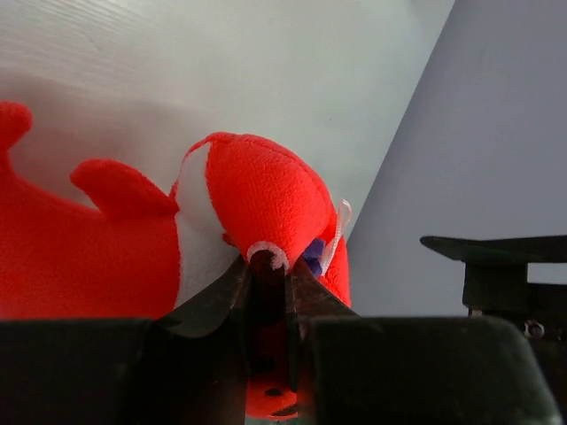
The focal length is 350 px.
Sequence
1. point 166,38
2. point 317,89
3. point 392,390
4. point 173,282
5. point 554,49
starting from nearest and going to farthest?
point 392,390 < point 173,282 < point 166,38 < point 317,89 < point 554,49

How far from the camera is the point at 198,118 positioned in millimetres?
242

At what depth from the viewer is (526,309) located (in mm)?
274

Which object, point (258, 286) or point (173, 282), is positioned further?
point (173, 282)

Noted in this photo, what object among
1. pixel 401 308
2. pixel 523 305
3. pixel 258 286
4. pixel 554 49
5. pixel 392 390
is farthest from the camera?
pixel 401 308

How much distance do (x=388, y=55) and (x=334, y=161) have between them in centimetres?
16.0

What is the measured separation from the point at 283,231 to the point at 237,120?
18.6 cm

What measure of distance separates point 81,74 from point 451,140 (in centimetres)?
63.1

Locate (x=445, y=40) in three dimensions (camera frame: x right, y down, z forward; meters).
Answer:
(0.294, -0.327, 0.633)

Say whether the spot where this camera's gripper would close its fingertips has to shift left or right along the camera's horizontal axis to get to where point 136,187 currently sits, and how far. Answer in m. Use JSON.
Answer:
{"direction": "left", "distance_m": 0.054}

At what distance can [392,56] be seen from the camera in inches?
18.87

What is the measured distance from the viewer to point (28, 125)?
0.148 meters

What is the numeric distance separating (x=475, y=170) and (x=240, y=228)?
2.074ft

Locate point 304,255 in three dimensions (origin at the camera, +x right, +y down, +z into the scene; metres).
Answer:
(0.007, 0.015, 0.134)

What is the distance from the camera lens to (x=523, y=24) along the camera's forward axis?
57.5 cm

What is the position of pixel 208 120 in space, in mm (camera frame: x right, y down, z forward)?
(-56, -70, 251)

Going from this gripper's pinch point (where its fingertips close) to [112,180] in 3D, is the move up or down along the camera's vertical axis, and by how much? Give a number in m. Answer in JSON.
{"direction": "up", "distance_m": 0.031}

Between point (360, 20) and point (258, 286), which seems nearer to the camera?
point (258, 286)

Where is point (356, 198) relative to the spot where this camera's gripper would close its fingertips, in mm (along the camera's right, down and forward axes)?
(137, -51, 496)

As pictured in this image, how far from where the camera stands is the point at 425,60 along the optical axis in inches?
23.93

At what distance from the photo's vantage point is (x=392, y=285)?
28.50 inches

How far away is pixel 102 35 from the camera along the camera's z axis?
0.167 metres

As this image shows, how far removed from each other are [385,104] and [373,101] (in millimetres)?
58

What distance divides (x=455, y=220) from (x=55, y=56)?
0.659 m

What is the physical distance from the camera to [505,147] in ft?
1.975

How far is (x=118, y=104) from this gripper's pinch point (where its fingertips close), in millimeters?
124

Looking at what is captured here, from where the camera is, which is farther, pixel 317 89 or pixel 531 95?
pixel 531 95
